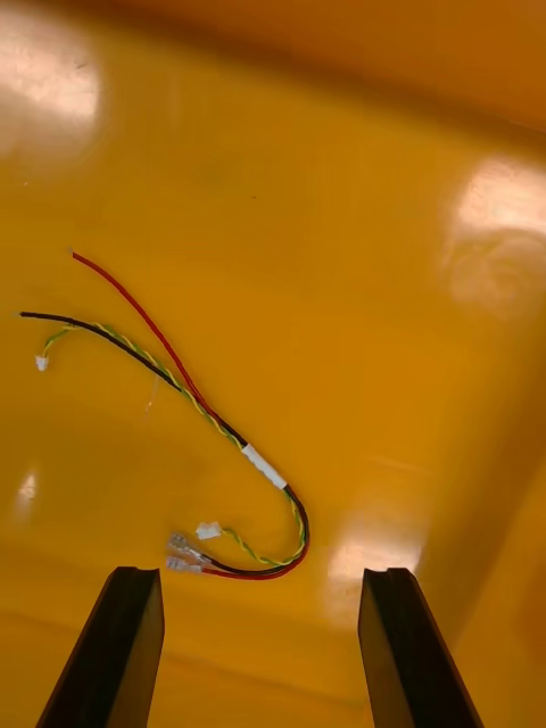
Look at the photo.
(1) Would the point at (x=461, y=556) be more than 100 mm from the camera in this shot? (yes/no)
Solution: yes
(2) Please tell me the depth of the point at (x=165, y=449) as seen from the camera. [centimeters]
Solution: 19.2 cm or so.
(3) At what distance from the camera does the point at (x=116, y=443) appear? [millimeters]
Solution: It's about 192 mm away.
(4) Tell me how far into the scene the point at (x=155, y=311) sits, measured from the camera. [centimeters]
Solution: Depth: 17.5 cm.
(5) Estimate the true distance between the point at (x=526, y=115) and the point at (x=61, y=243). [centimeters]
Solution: Close to 16.8 cm.
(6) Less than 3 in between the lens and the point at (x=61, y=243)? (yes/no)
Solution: no
